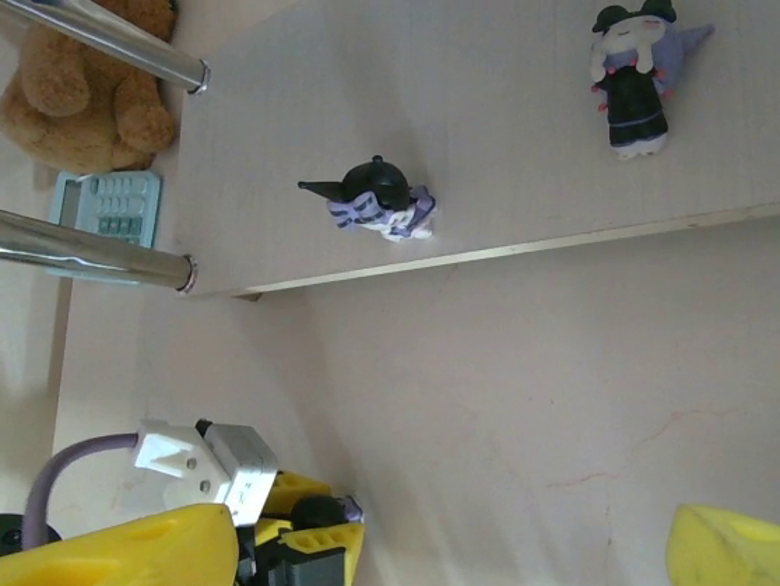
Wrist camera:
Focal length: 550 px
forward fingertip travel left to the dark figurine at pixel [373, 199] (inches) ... 7.4
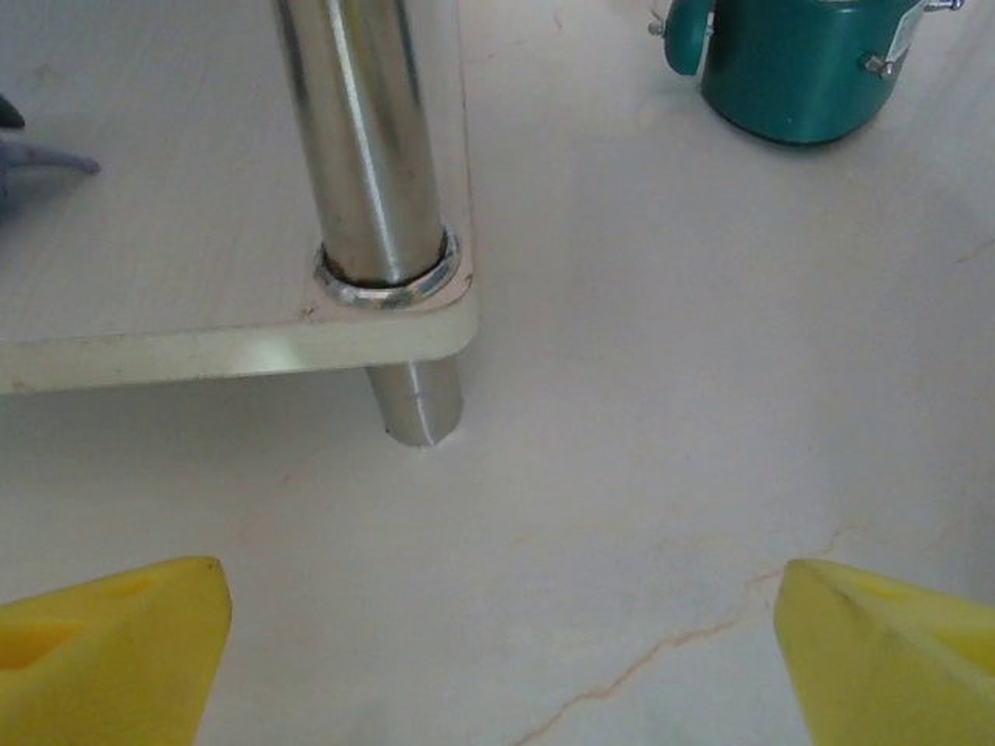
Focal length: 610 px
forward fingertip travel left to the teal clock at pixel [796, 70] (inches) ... 7.4
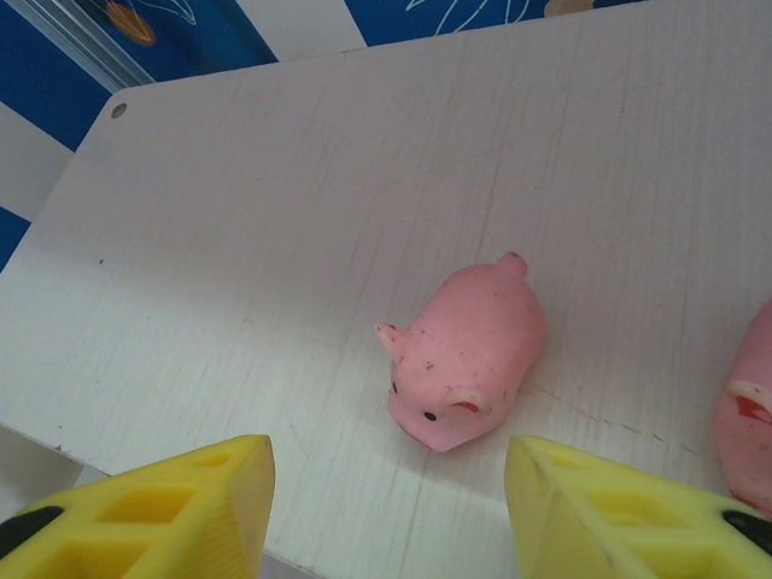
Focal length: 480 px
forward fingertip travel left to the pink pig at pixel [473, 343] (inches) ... 0.8
